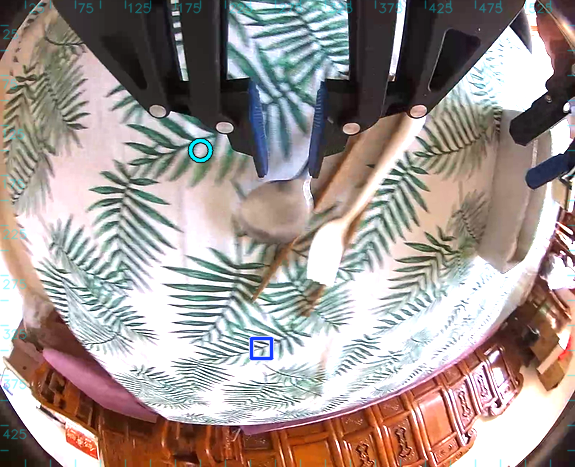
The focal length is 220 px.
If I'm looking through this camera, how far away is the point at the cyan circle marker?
It's roughly 0.123m from the lens.
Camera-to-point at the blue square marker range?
Somewhere near 0.210m.
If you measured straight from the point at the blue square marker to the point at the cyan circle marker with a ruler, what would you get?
Somewhere around 0.201m.
